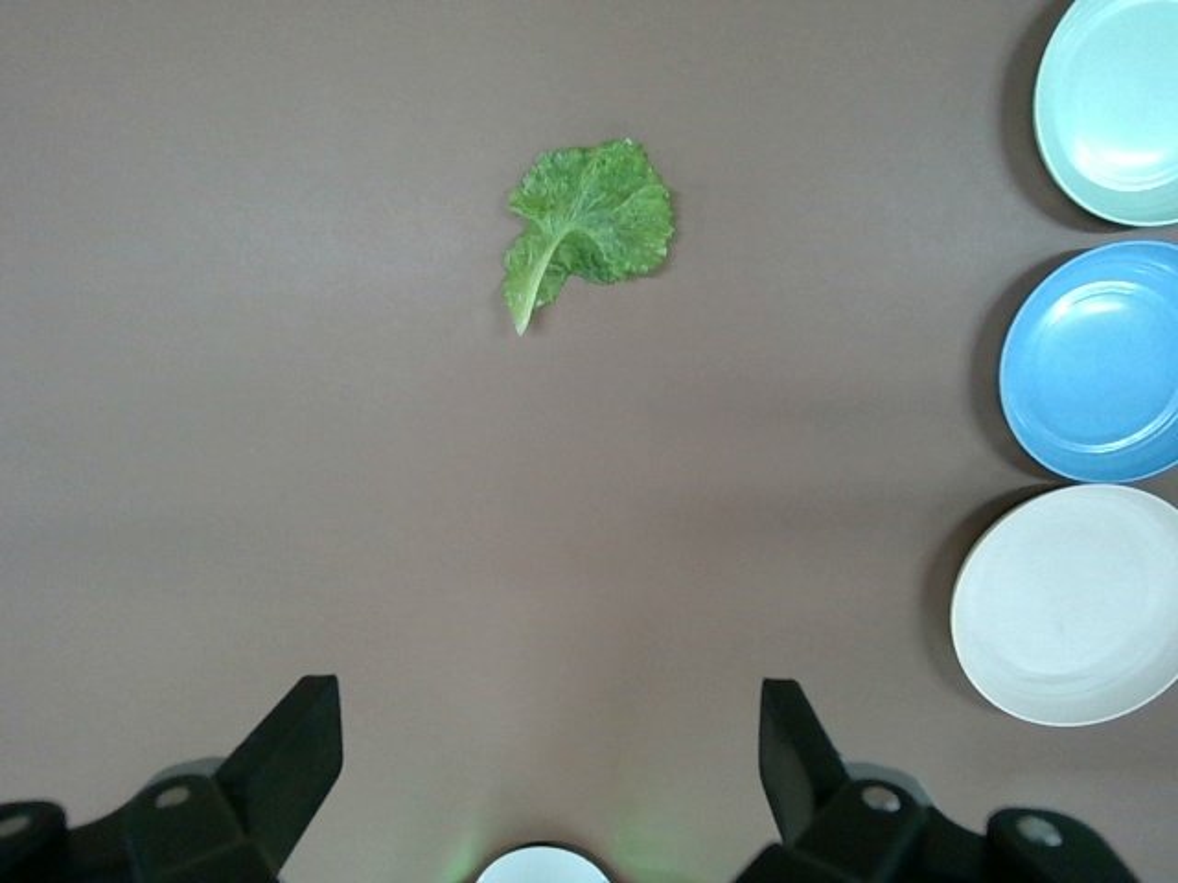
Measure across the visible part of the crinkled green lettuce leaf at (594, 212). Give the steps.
Real span ≈ 14.0 cm
Edge pixels: (504, 257), (661, 181)
Span in the image = sqrt((661 - 504)^2 + (257 - 181)^2) = 174 px
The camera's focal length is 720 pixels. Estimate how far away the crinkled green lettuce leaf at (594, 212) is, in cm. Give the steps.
Depth = focal length * real span / span in the image = 720 * 14.0 / 174 = 57.9 cm
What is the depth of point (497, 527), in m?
0.632
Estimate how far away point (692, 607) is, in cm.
64.5
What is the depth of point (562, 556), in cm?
63.6
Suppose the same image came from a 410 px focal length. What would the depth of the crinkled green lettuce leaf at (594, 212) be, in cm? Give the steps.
Depth = focal length * real span / span in the image = 410 * 14.0 / 174 = 33.0 cm
